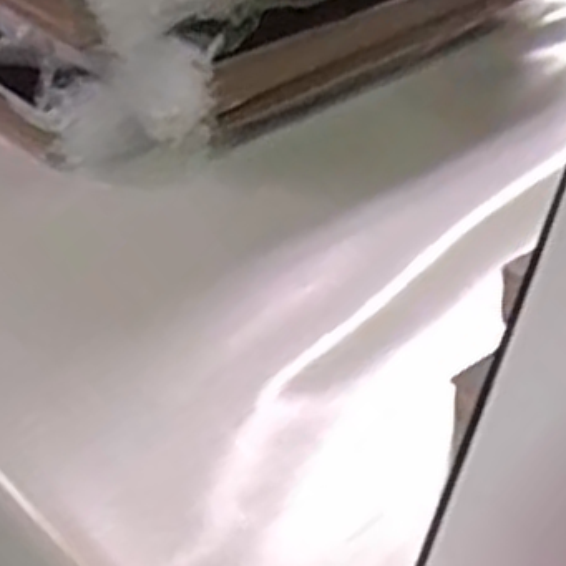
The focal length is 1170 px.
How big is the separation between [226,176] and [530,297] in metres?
0.53

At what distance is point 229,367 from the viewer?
64.6cm

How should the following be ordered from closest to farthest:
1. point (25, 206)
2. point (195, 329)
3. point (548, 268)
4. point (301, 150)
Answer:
1. point (548, 268)
2. point (195, 329)
3. point (25, 206)
4. point (301, 150)

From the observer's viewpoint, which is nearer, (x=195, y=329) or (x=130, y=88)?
(x=195, y=329)

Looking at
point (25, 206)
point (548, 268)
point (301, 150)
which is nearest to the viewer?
point (548, 268)

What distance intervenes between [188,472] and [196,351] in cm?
8.8

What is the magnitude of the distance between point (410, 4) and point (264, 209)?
20.1 cm

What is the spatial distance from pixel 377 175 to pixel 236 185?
4.09 inches

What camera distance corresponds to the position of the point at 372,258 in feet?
2.33

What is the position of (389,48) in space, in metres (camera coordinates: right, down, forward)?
(0.082, -0.180, 0.891)

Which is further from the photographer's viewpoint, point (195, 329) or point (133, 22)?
point (133, 22)

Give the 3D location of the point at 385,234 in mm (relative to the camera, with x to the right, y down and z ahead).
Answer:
(65, -30, 734)

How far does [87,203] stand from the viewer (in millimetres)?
770

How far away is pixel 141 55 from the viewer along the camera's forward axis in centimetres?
76.5

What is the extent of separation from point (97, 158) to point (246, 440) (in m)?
0.27

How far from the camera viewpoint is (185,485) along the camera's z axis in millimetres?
582

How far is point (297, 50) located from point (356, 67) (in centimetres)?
8.8

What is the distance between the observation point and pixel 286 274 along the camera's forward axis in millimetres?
699

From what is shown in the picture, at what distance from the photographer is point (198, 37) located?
76.5 cm

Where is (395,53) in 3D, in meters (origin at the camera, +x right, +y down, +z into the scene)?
(0.088, -0.178, 0.900)

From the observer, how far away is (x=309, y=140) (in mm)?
843

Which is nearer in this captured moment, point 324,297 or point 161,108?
point 324,297

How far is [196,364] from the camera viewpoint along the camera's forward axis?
0.65m
